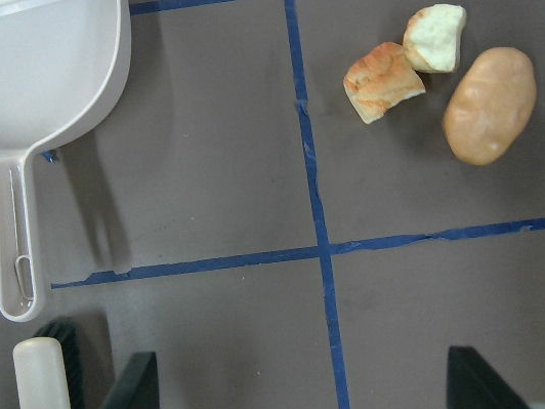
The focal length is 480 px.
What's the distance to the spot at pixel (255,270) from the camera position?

16.6 inches

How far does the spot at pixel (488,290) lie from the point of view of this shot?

16.5 inches

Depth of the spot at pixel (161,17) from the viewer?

16.7 inches

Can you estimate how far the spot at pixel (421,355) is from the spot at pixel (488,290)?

3.2 inches

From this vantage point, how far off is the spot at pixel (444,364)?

16.5 inches

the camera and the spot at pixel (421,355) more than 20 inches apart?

no

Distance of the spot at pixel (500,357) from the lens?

16.4 inches

